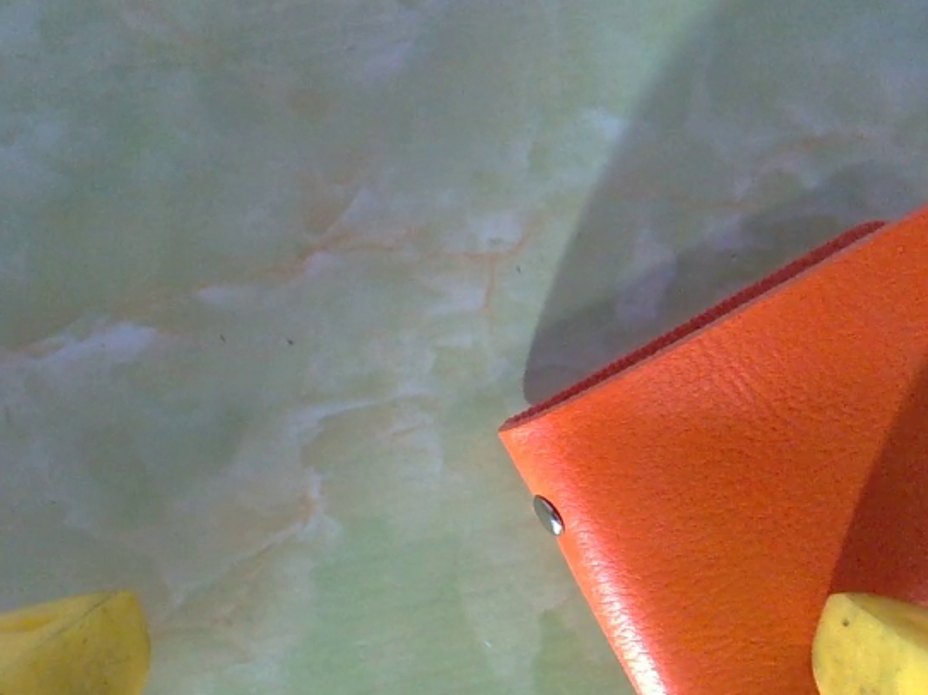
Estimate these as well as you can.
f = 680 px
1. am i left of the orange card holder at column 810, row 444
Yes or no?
Yes
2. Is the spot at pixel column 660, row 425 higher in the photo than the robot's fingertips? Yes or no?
Yes.
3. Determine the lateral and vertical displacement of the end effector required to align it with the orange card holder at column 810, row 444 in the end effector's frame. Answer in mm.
It's 44mm right and 21mm up.
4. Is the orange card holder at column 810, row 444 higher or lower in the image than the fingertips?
The orange card holder at column 810, row 444 is higher in the image.
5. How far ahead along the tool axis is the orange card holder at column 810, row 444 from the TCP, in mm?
6mm in the pointing direction.
